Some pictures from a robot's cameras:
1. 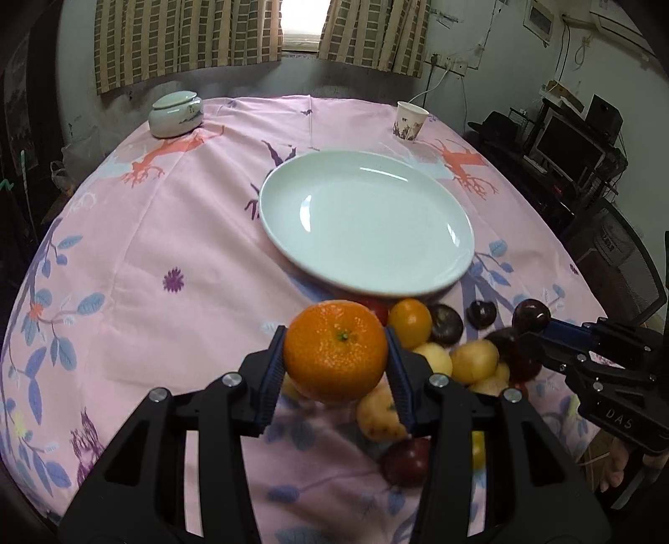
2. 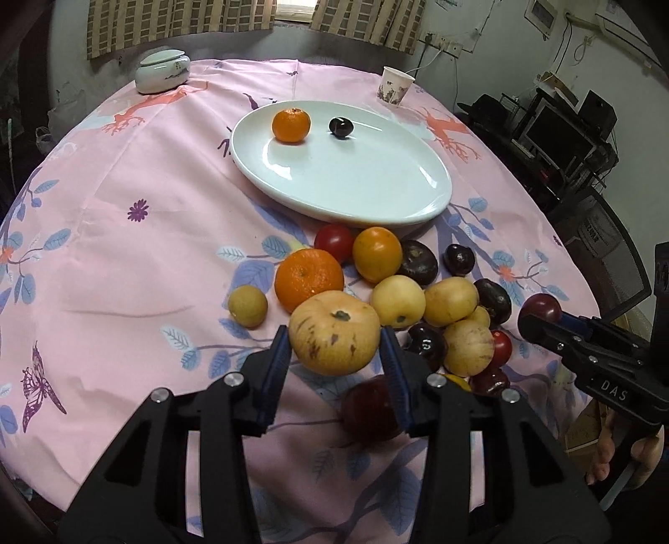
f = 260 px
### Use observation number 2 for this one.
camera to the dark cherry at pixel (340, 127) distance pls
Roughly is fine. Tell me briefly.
Maybe 30 cm.

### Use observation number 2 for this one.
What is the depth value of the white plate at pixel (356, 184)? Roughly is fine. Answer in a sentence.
Its depth is about 27 cm.

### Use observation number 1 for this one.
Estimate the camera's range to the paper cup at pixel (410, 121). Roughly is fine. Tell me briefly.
Approximately 46 cm.

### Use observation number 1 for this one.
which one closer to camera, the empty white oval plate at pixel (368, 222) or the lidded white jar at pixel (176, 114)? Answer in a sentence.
The empty white oval plate is closest.

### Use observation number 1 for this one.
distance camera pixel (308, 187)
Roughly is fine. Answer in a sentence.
It's 32 cm away.

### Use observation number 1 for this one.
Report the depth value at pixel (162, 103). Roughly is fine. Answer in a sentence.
I'd estimate 38 cm.

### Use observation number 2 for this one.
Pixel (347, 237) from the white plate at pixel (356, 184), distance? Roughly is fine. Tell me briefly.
About 10 cm apart.

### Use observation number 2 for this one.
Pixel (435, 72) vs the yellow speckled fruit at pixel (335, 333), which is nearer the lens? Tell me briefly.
The yellow speckled fruit at pixel (335, 333), I think.

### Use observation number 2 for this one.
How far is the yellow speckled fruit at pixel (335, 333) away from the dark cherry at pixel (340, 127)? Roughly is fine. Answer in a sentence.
They're about 29 cm apart.

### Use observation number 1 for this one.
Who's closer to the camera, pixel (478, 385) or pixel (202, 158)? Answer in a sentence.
Pixel (478, 385) is in front.

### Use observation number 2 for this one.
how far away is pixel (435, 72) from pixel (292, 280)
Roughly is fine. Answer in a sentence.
They're about 141 cm apart.

